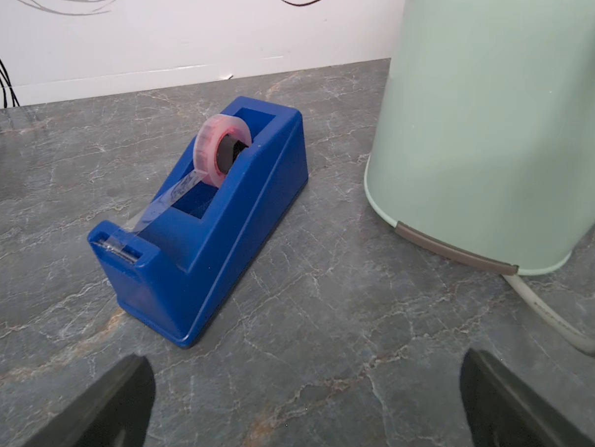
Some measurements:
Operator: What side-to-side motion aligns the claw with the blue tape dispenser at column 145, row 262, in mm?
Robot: 77 mm to the left
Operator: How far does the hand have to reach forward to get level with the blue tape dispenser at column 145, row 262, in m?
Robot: 0.061 m
